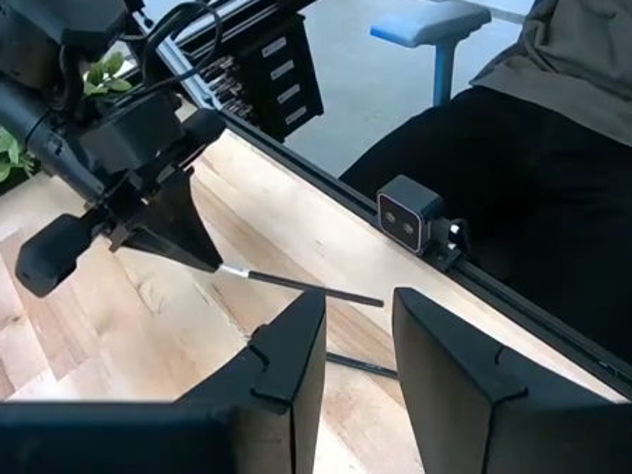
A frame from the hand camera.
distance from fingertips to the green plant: 0.443 m.
